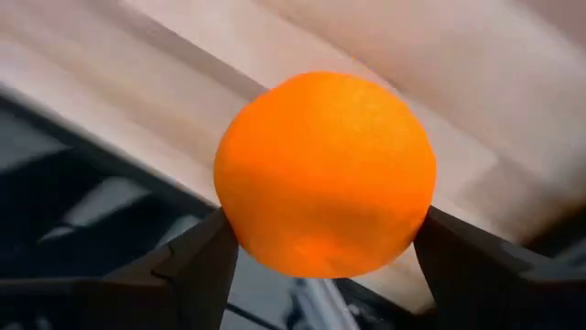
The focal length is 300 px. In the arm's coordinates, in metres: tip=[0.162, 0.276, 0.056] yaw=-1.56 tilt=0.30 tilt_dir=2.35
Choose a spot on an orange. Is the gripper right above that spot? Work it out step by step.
Orange: pixel (325, 174)
Where the gripper would land: (327, 214)
Error right in the picture ≈ 0.000 m
Error up in the picture ≈ 0.028 m
Picture right, in the arm's axes = (cos(yaw), sin(yaw)) = (cos(-1.56), sin(-1.56)) = (0.011, -1.000)
Picture up, in the arm's axes = (-sin(yaw), cos(yaw)) = (1.000, 0.011)
Move = error right · picture right + error up · picture up = 0.000 · (0.011, -1.000) + 0.028 · (1.000, 0.011) = (0.028, 0.000) m
Target = tip + move = (0.162, 0.276) + (0.028, 0.000) = (0.190, 0.276) m
Length of the move = √(0.028² + 0.000²) = 0.028 m
Lined up (within 0.02 m)? 0.028 ≥ 0.02, so no
